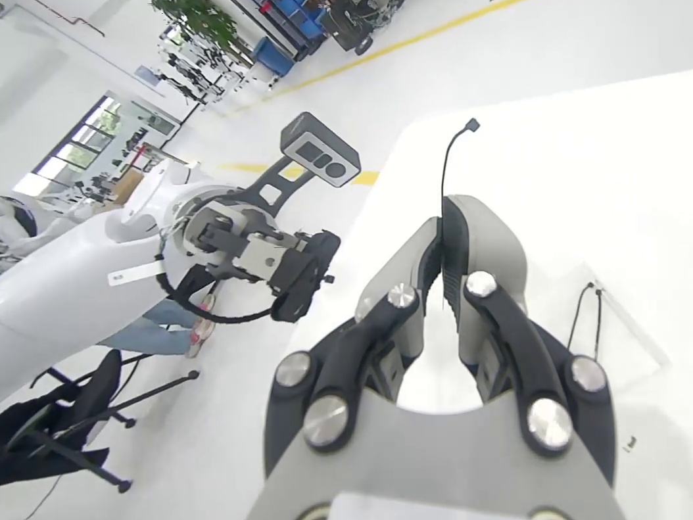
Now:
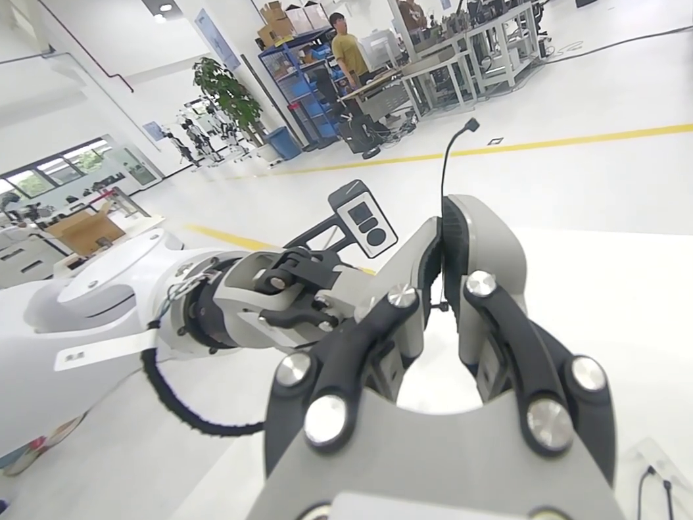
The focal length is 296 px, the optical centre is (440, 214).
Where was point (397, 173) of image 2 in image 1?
[395, 64]
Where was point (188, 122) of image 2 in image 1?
[172, 57]
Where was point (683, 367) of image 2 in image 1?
[634, 205]
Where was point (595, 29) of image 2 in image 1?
out of view
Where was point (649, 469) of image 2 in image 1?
[590, 284]
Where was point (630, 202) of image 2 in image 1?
[661, 36]
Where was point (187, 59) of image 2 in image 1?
out of view
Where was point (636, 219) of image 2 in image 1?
[666, 57]
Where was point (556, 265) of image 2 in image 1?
[536, 134]
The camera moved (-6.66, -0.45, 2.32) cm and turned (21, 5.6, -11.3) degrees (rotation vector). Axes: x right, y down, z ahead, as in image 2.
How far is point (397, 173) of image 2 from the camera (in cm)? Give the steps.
In image 1: (395, 64)
Lens distortion: small
Without the rotation = (395, 64) rotated by (-21, -5.6, 11.3) degrees = (389, 174)
Shift in x = 389 - 397 = -8 px, too small to triangulate
Depth by eye ≈ 282.8 cm
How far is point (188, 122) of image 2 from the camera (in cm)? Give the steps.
In image 1: (172, 57)
Lens distortion: small
Without the rotation = (172, 57) rotated by (-21, -5.6, 11.3) degrees = (185, 123)
Shift in x = 185 - 188 = -3 px, too small to triangulate
Depth by eye ≈ 570.9 cm
